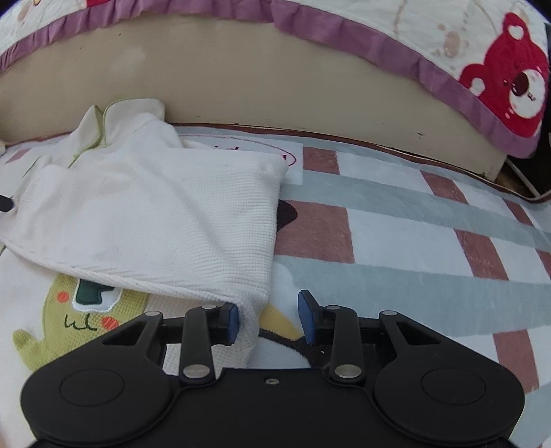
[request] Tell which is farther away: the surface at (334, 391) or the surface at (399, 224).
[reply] the surface at (399, 224)
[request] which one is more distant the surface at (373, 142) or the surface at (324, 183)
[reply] the surface at (373, 142)
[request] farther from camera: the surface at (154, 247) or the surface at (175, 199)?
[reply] the surface at (175, 199)
